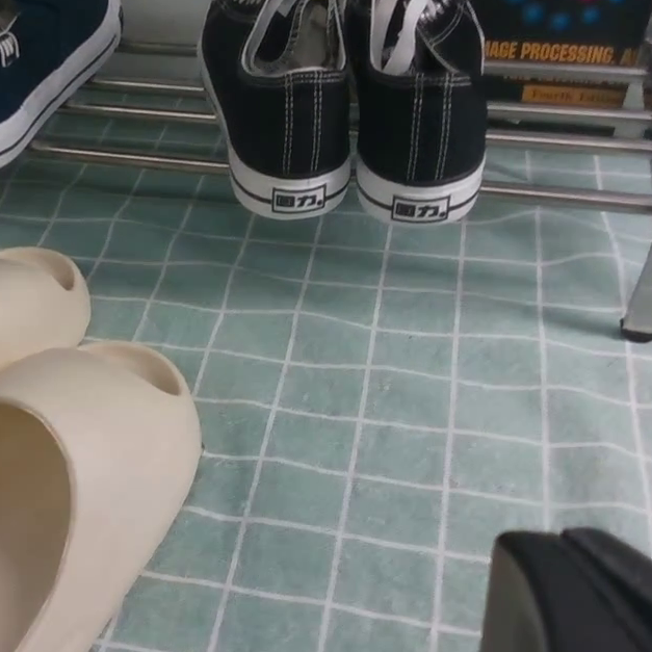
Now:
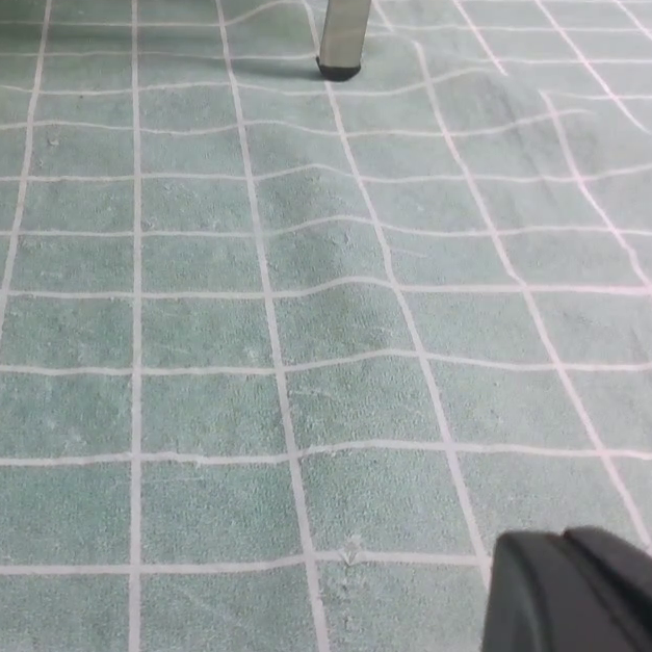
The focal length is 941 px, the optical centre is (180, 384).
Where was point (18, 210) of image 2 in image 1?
[353, 452]
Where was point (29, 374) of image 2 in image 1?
[354, 615]
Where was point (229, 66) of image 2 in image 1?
[540, 315]
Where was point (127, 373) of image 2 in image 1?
[427, 627]
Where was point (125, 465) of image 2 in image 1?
out of view
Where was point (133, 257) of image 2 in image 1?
[440, 513]
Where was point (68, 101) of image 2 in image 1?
[399, 343]
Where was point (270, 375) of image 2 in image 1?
hidden
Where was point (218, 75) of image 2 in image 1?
[530, 326]
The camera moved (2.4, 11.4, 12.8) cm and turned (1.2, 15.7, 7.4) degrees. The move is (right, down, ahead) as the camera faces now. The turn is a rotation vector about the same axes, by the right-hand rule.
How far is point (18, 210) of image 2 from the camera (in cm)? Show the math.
Same point in image 1: (353, 452)
Lens distortion: small
With the camera's turn undone = (353, 452) rotated by (-1.2, -15.7, -7.4) degrees = (102, 465)
Disparity in y = 465 - 210 = 255 px
Pixels from centre = 465 - 384 = 81 px
Depth = (focal length * move down - pixels from centre * move ahead) / disparity = (941 * 11.4 - 81 * 12.8) / 255 = (10727.4 - 1036.8) / 255 = 9690.6 / 255 = 38.0 cm
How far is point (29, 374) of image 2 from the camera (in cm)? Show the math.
Same point in image 1: (354, 615)
Lens distortion: small
With the camera's turn undone = (354, 615) rotated by (-1.2, -15.7, -7.4) degrees = (124, 624)
Disparity in y = 624 - 374 = 250 px
Pixels from centre = 624 - 384 = 240 px
Depth = (focal length * move down - pixels from centre * move ahead) / disparity = (941 * 11.4 - 240 * 12.8) / 250 = (10727.4 - 3072) / 250 = 7655.4 / 250 = 30.6 cm
